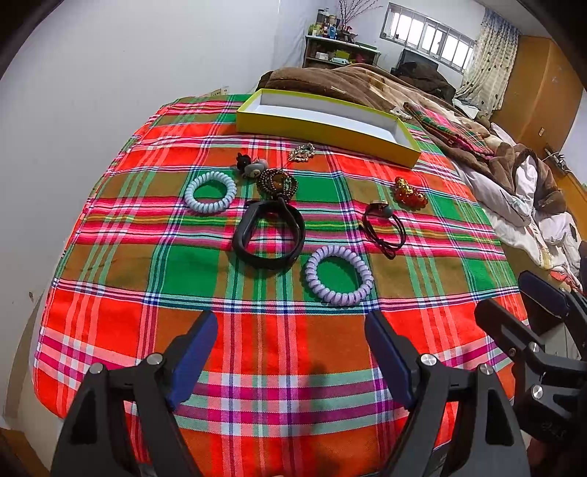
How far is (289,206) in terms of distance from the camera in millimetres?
193

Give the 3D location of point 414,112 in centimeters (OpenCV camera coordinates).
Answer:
(46.0, -51.6, 62.1)

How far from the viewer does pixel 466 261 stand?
203 mm

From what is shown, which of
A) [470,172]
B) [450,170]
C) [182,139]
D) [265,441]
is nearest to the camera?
[265,441]

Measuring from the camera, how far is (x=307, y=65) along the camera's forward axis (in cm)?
175.8

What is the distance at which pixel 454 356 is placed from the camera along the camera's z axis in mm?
140

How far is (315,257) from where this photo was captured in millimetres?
176

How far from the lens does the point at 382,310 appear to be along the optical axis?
0.526 feet

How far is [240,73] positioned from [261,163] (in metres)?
1.38

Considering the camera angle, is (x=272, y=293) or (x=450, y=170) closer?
(x=272, y=293)

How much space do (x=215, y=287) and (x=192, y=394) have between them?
0.08 metres

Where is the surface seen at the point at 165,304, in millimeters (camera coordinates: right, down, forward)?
(-90, 37, 143)

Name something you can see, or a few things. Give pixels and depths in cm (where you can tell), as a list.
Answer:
- purple coil bracelet (339, 275)
- pale blue coil bracelet (210, 192)
- black band (270, 235)
- empty yellow box (323, 134): 27.9 cm
- black cord tie (383, 229)
- plaid cloth (110, 294): 13.8 cm

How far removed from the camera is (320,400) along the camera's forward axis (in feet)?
0.40

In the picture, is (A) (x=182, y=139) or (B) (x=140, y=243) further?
(A) (x=182, y=139)

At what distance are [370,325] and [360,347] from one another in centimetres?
4.9

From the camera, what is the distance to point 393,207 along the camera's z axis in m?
0.24

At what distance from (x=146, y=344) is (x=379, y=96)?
0.86 metres
